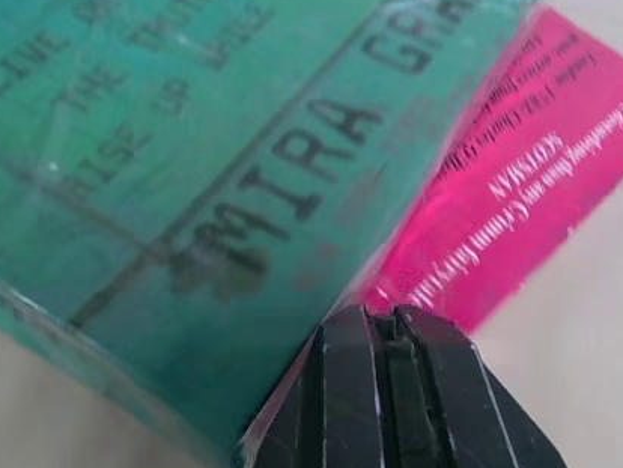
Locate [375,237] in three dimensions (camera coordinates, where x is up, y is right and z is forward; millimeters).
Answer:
(-1, 11, 100)

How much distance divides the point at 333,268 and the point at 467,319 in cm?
4.1

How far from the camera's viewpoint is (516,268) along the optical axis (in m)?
0.13

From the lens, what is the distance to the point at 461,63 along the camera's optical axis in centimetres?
11.7

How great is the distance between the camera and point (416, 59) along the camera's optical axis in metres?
0.11

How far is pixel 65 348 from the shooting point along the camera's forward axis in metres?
0.09

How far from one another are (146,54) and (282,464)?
0.08 m

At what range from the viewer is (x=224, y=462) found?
0.243 feet

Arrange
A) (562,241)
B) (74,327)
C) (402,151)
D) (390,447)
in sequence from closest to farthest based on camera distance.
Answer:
1. (390,447)
2. (74,327)
3. (402,151)
4. (562,241)

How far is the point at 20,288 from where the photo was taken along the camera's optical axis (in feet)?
0.29

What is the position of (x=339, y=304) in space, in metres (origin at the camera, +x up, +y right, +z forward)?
(-0.011, 0.004, 0.089)

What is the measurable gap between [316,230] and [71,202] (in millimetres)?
39

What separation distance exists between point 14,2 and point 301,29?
0.190 feet

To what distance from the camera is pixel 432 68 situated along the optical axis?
114mm

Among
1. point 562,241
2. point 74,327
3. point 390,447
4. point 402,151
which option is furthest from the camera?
point 562,241

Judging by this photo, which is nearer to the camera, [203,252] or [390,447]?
[390,447]

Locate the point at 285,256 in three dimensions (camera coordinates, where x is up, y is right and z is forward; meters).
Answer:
(-0.004, -0.004, 0.091)

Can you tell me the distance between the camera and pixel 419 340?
7.7 centimetres

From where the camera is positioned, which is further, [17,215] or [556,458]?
[17,215]

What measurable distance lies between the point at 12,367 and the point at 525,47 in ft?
0.51

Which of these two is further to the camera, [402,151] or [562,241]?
[562,241]

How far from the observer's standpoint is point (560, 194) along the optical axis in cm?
14.3

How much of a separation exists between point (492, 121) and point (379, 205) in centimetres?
7.0
